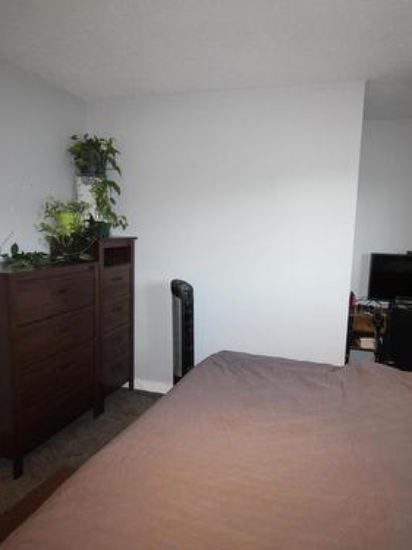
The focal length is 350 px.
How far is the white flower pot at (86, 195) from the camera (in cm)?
271.9
